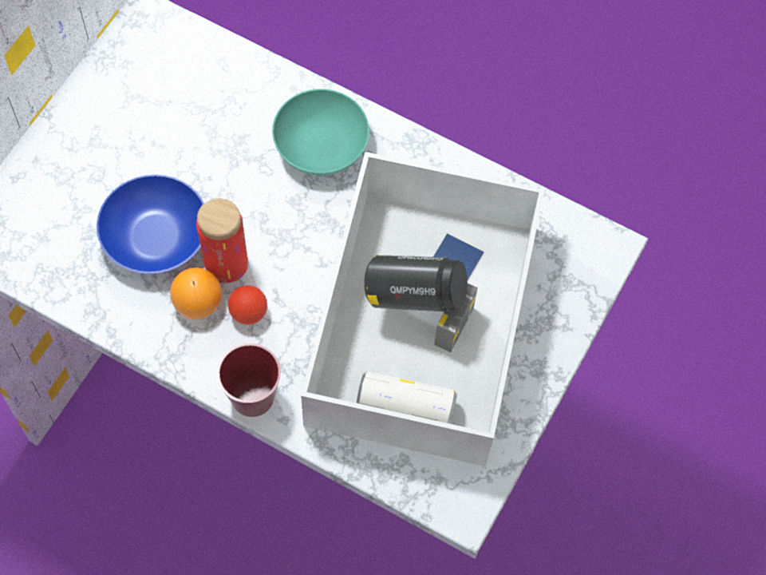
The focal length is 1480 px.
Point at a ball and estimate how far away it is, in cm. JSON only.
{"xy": [247, 304], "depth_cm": 208.2}
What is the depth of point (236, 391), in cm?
208.1
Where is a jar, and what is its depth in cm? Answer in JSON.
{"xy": [223, 239], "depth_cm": 203.1}
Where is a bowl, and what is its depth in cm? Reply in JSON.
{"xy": [320, 131], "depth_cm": 226.1}
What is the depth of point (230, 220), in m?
2.026
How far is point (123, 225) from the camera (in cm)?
218.1
